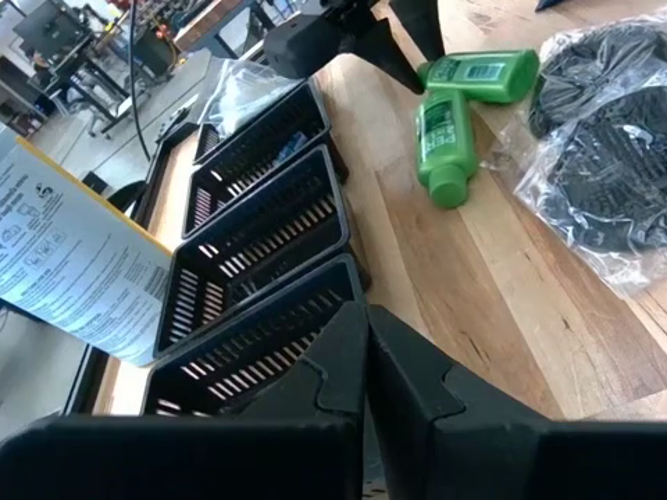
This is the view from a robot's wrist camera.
the green bottle at 493,75 size along longest axis: 83mm.
